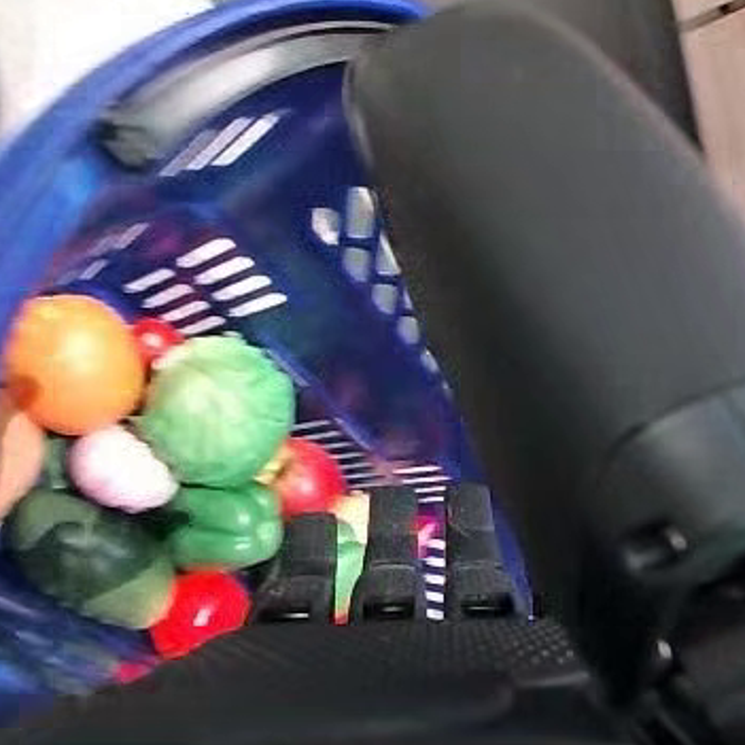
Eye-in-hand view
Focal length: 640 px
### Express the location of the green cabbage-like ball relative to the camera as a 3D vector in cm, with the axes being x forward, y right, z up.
(40.0, -14.6, 1.8)

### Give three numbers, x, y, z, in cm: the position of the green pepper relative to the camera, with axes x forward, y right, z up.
(39.1, -22.3, -6.6)

